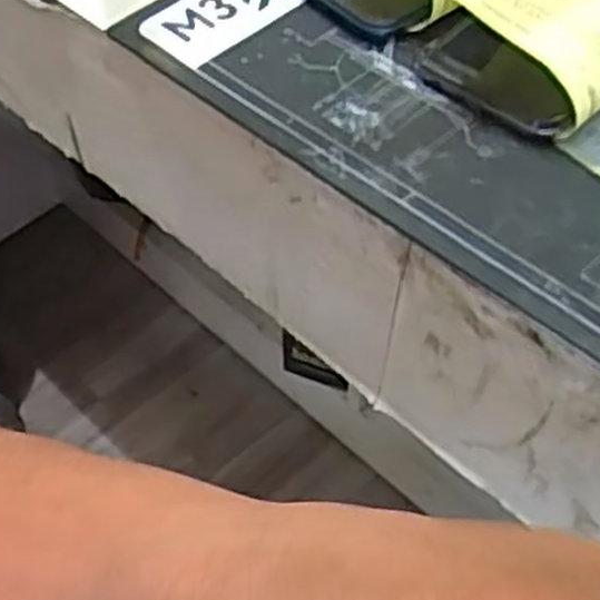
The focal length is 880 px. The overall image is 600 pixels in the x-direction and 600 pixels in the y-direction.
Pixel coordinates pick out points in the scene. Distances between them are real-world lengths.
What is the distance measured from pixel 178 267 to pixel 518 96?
0.865 m

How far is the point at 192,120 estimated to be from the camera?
0.409 metres

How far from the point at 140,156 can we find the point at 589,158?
0.227 metres

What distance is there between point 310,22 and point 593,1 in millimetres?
123

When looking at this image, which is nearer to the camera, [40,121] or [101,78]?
[101,78]

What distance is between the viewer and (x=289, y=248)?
1.351 feet

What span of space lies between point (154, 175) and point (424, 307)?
18.5cm

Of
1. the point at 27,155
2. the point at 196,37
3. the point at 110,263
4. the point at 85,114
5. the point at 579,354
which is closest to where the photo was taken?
the point at 579,354

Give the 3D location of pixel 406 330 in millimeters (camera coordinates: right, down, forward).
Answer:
(44, 13, 374)

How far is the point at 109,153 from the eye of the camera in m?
0.499

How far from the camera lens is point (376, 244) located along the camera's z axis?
13.93 inches

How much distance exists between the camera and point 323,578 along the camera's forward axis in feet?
0.465

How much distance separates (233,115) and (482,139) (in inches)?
4.09

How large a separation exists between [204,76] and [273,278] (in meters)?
0.100

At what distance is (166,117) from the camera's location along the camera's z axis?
425mm

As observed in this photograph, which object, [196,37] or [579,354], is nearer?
[579,354]

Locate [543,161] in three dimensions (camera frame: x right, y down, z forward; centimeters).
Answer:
(9.5, -5.3, 36.3)

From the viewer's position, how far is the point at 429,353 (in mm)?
372

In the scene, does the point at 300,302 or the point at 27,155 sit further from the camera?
the point at 27,155

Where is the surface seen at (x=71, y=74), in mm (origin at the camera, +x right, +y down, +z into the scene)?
(-120, -117, 472)

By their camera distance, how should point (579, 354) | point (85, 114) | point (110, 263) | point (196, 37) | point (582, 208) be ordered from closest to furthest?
point (579, 354), point (582, 208), point (196, 37), point (85, 114), point (110, 263)

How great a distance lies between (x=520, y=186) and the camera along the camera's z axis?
1.161ft

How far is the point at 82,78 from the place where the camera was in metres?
0.464
